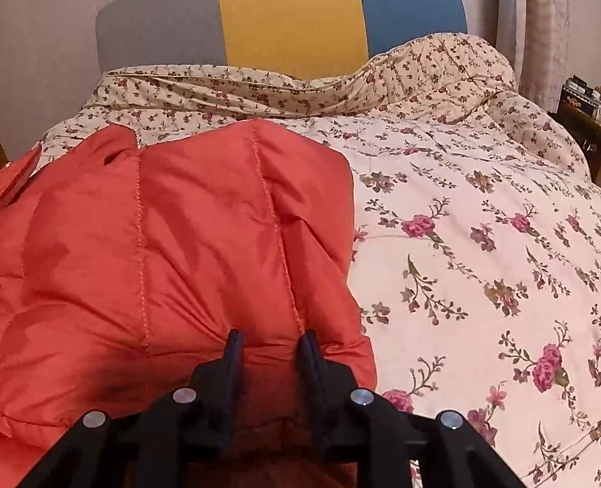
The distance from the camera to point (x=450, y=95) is 27.5 in.
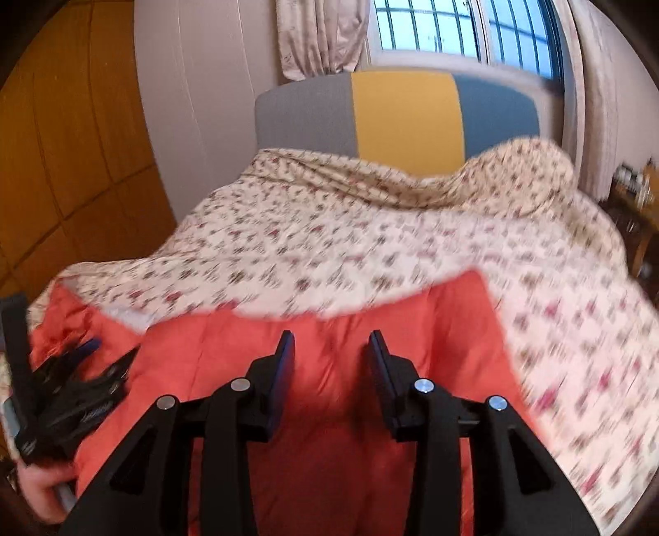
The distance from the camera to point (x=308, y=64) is 29.7 in.
